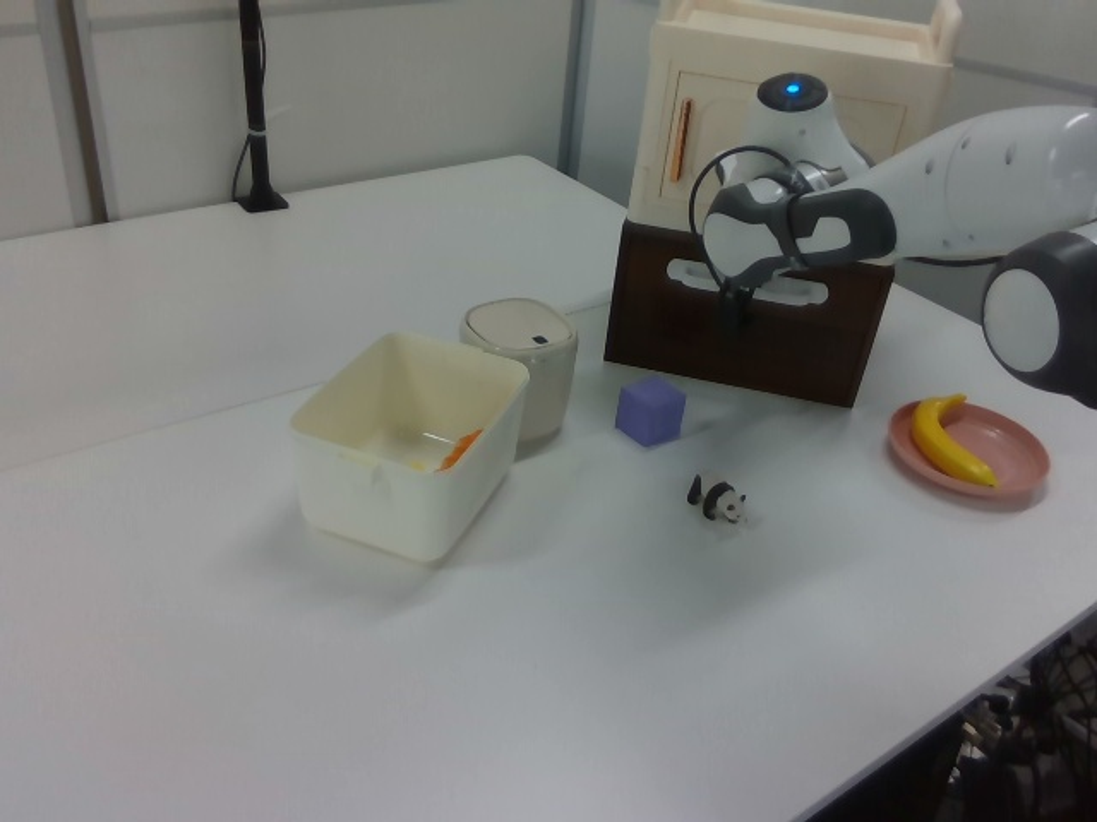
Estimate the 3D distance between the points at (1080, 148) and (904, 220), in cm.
15.2
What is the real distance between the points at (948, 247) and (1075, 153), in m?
0.136
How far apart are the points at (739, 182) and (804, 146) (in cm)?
11.0
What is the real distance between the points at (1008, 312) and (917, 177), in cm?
18.4
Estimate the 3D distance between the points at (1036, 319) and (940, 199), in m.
0.175
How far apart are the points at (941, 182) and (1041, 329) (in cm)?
18.4
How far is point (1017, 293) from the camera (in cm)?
66.3
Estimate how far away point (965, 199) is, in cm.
76.8
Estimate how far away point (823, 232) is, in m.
0.885
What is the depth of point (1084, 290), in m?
0.636
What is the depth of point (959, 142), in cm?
78.4
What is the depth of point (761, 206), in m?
0.964
